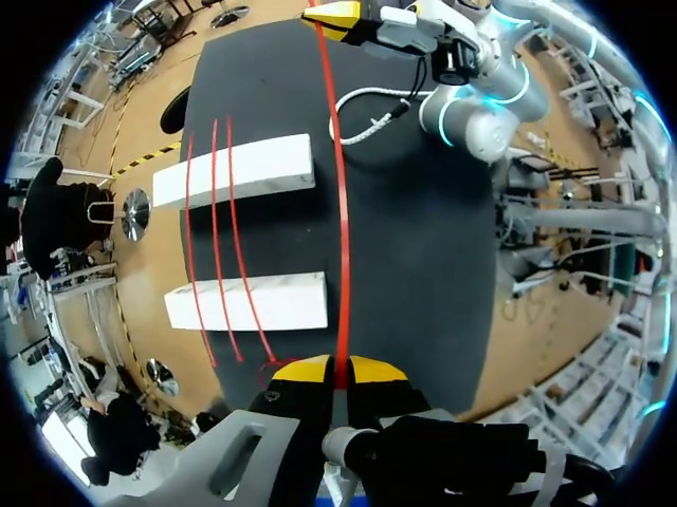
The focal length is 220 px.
### Where along the depth axis is the spot at (279, 121), counting from the camera? Roughly is fine.
37cm

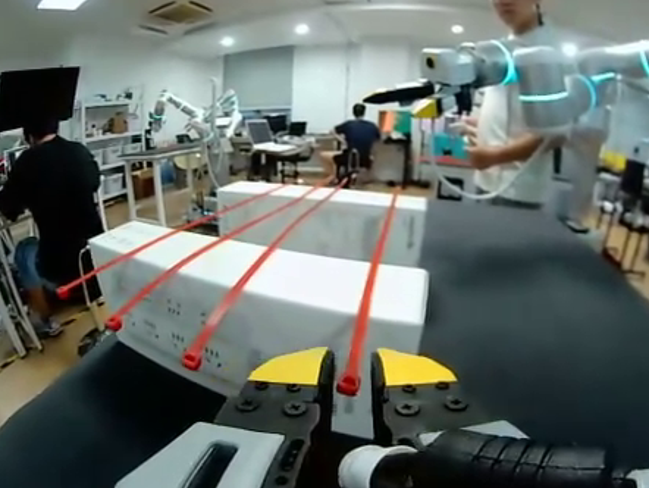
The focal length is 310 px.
### Where along the depth axis is the spot at (146, 202), counting from the camera? Roughly is fine.
373cm

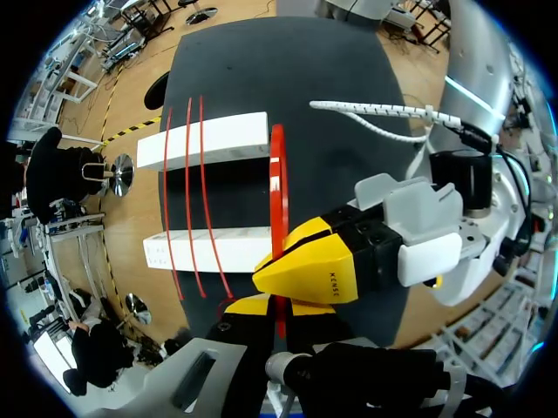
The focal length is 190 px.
### Where along the depth axis is the spot at (402, 226), counting from the camera? Roughly is fine.
7cm

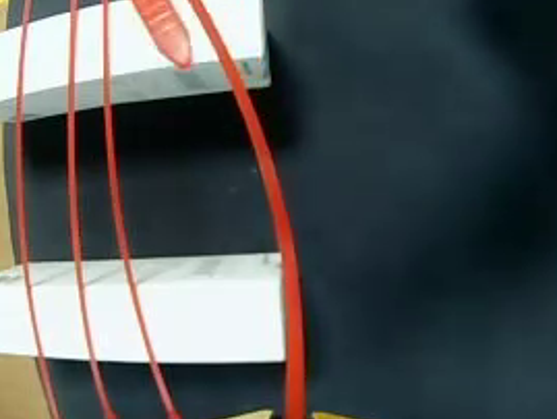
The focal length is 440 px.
### Where along the depth axis is the spot at (284, 312), counting from the camera? Roughly is fine.
31cm

